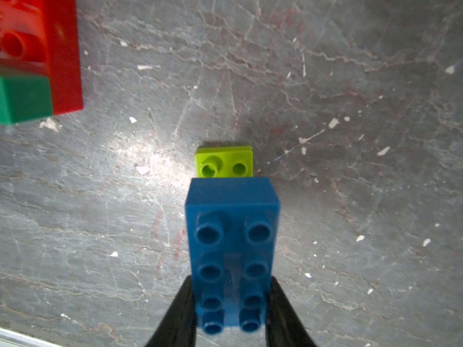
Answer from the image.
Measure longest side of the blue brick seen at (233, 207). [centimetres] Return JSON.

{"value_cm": 6.2}

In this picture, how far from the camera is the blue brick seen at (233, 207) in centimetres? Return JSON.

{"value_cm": 6.5}

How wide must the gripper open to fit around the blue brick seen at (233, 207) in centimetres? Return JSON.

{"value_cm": 3.1}

